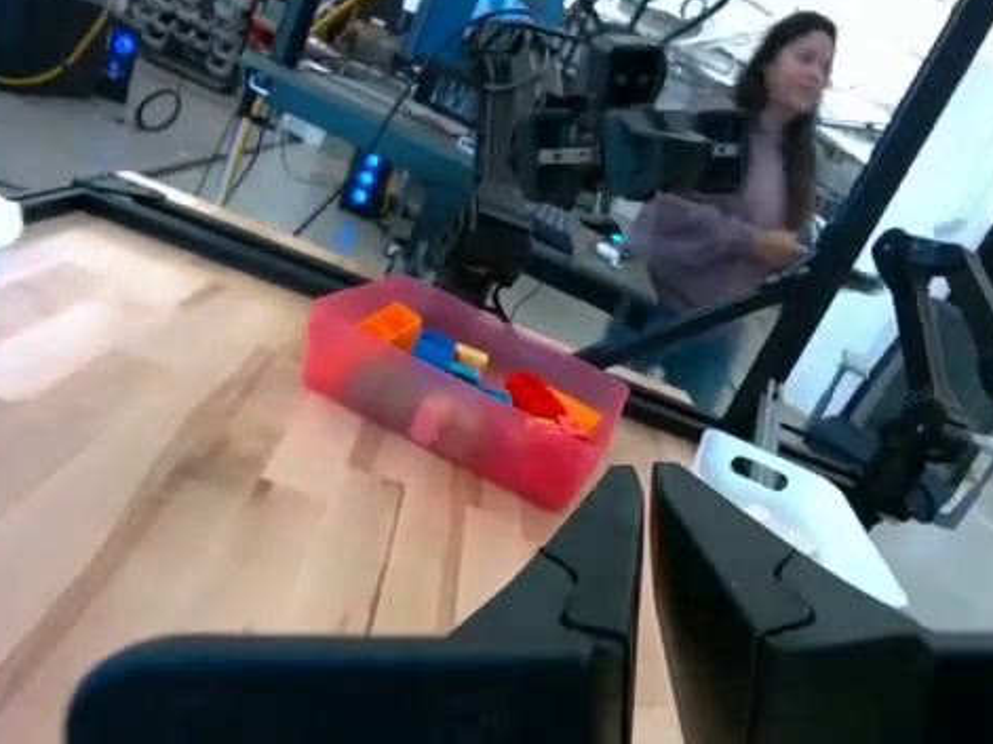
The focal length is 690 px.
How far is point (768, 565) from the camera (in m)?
0.071
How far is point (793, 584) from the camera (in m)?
0.067
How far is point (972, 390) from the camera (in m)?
0.835
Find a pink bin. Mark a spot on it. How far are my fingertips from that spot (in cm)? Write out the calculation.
Where the fingertips would meet: pixel (649, 490), depth: about 11.0 cm
Pink bin: pixel (540, 462), depth: about 52.0 cm
Ahead = object depth - fingertip depth = 52.0 - 11.0 = 41.0 cm
Right of the fingertips: about -4.4 cm
Down from the fingertips: about 5.0 cm
Straight-line distance = sqrt(ahead^2 + right^2 + down^2) = sqrt(41.0^2 + (-4.4)^2 + 5.0^2) = 41.5 cm
